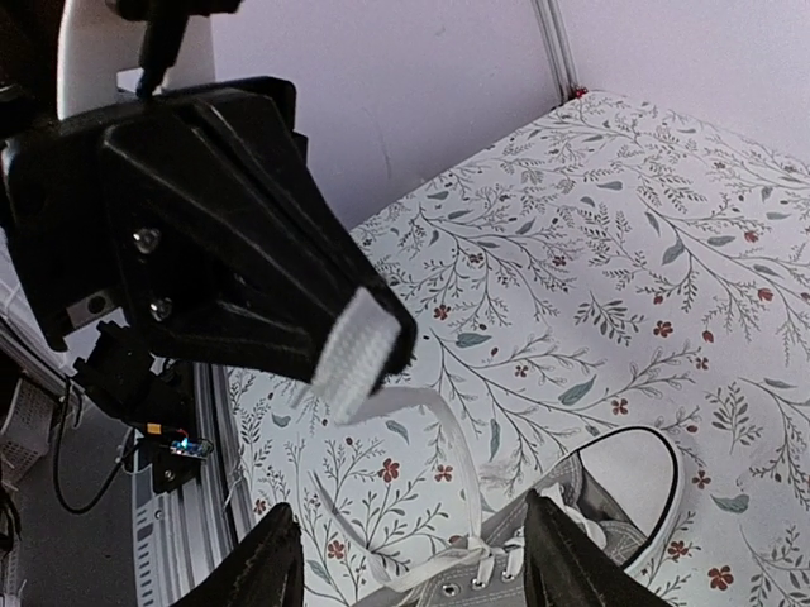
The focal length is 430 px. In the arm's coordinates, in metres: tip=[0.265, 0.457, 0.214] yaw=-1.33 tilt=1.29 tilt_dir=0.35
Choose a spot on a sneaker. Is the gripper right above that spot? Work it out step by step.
Sneaker: pixel (616, 486)
Going straight down, the gripper lands at: (517, 591)
Offset right in the picture ≈ 0.066 m
Offset up in the picture ≈ 0.049 m
Picture right, in the arm's axes = (cos(yaw), sin(yaw)) = (cos(-1.33), sin(-1.33)) = (0.238, -0.971)
Picture up, in the arm's axes = (-sin(yaw), cos(yaw)) = (0.971, 0.238)
Move = offset right * picture right + offset up * picture up = 0.066 * (0.238, -0.971) + 0.049 * (0.971, 0.238) = (0.063, -0.052) m
Target = tip + move = (0.265, 0.457) + (0.063, -0.052) = (0.328, 0.405) m
Length of the move = sqrt(0.063^2 + (-0.052)^2) = 0.082 m
Lined up (within 0.02 m)? 0.082 >= 0.02, so no
